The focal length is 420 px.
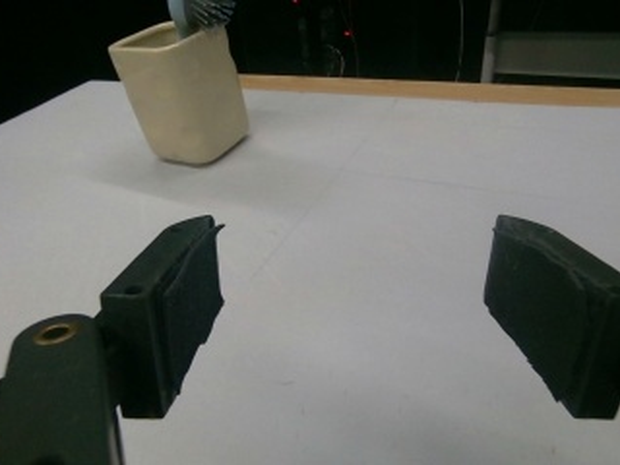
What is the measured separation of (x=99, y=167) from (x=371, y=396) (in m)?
0.36

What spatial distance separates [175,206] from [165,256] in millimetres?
279

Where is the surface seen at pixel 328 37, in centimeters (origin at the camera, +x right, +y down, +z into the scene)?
(8.4, -88.5, 190.5)

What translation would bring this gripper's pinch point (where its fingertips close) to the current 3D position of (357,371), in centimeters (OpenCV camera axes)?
(1.2, 6.1, 9.2)

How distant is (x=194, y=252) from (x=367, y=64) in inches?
78.00

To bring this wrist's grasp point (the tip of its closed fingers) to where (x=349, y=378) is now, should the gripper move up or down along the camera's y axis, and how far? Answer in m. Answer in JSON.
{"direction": "down", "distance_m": 0.064}

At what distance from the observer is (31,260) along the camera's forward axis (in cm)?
31.8

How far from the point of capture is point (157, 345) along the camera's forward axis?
0.07m

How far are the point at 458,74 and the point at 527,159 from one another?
1.45m

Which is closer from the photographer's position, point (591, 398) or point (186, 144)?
point (591, 398)

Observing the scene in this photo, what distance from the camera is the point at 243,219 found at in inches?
12.46

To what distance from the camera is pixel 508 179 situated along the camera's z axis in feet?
1.00

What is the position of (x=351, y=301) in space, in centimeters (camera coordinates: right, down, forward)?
(2.4, 3.9, 23.9)

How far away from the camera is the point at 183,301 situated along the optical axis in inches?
3.07

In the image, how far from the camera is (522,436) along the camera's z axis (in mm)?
169

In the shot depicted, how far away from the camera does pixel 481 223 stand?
0.27 metres

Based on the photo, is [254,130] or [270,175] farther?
[254,130]

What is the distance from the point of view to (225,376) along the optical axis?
21.3cm

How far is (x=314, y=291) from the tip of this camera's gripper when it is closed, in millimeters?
139

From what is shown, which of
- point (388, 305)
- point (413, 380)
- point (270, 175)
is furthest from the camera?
point (270, 175)

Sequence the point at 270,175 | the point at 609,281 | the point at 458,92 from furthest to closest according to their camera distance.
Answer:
1. the point at 458,92
2. the point at 270,175
3. the point at 609,281

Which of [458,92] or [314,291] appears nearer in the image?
[314,291]

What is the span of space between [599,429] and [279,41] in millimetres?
1874

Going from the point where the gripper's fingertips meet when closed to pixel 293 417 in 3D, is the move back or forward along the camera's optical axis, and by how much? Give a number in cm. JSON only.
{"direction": "forward", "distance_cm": 7.8}

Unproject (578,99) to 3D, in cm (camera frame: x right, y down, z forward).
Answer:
(27.4, -13.6, 42.2)

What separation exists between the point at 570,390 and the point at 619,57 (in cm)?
170.3

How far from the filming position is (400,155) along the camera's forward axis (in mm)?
353
